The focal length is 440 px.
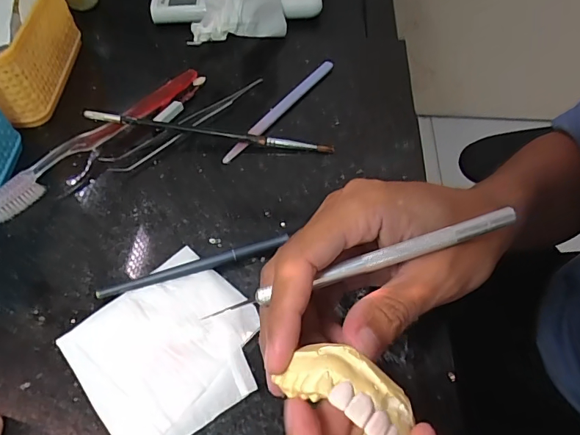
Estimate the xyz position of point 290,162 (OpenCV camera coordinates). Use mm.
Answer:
(0, -42, 332)

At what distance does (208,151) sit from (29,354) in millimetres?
178

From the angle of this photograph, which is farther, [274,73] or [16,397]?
[274,73]

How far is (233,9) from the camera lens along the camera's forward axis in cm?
39.8

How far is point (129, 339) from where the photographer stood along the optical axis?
24.8 cm

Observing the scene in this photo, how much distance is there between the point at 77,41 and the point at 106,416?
0.335 m

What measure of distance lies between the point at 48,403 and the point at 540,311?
409 millimetres

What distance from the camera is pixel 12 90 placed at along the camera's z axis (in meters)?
0.322

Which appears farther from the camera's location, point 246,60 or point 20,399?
point 246,60

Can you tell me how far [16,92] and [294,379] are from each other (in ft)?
0.994

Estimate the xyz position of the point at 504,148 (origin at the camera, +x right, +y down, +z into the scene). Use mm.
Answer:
(250, -81, 511)

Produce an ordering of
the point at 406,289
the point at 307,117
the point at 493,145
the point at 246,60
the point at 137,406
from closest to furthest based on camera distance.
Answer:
the point at 406,289 → the point at 137,406 → the point at 307,117 → the point at 246,60 → the point at 493,145

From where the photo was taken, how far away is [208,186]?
1.035 ft

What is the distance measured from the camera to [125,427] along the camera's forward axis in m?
0.223

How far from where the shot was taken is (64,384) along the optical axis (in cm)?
24.0

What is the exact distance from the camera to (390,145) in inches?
13.24

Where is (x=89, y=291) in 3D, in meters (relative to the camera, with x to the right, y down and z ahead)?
(-0.124, 0.046, 0.271)

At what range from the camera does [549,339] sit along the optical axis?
40.0 centimetres

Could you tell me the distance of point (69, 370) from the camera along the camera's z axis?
24.3 cm

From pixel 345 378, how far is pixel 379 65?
315 mm

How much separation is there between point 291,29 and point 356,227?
0.333 m

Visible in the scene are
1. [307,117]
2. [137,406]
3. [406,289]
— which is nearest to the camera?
[406,289]

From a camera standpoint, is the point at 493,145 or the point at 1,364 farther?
the point at 493,145
